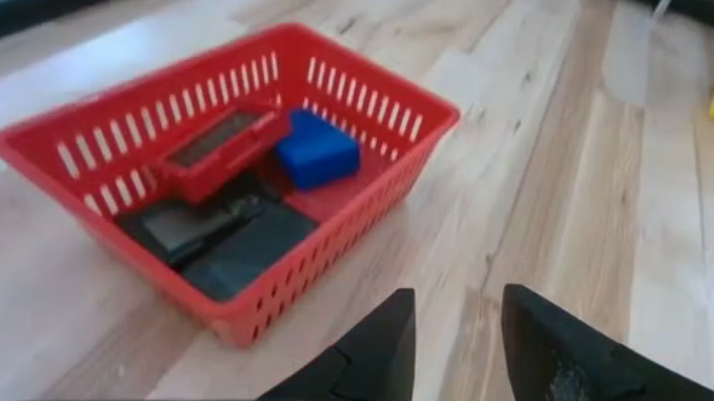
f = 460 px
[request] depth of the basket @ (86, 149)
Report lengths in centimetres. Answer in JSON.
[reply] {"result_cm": 19.1}
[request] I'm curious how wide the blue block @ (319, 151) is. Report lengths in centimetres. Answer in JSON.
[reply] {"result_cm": 3.8}
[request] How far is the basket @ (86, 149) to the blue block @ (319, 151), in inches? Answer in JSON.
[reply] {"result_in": 3.8}
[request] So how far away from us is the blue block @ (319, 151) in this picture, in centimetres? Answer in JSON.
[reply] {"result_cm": 22.3}
